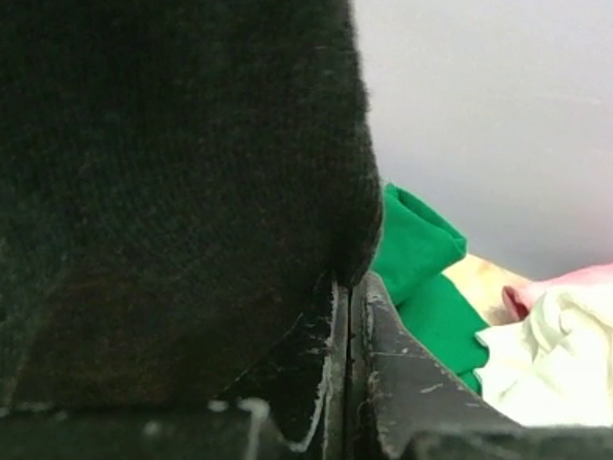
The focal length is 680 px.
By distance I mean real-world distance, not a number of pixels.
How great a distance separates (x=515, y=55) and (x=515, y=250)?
0.708 ft

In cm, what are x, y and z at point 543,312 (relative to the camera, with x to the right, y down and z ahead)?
(18.9, 6.6, 52.8)

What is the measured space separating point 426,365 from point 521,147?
64.1 cm

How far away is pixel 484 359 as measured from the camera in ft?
1.719

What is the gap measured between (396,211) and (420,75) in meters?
0.237

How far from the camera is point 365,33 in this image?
744 mm

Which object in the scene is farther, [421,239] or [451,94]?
[451,94]

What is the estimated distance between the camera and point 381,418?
7.4 cm

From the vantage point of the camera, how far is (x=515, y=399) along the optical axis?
473 mm

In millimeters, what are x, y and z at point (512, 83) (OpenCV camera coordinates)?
(211, -150, 671)

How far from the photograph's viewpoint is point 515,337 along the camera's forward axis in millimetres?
537

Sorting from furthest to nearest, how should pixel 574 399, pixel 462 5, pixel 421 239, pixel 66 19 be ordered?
pixel 462 5 → pixel 421 239 → pixel 574 399 → pixel 66 19

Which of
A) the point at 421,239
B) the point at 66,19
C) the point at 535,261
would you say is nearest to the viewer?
the point at 66,19

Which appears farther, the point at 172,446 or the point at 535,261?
the point at 535,261

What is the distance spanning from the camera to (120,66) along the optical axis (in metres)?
0.101

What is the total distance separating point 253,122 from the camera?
0.371 feet

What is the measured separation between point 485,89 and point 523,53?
0.055m

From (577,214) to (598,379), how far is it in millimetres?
263

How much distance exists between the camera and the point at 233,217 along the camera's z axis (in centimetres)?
12.3

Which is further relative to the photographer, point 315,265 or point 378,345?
point 315,265

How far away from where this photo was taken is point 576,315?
1.659ft

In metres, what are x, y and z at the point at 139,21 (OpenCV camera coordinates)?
(-0.024, -0.030, 0.097)
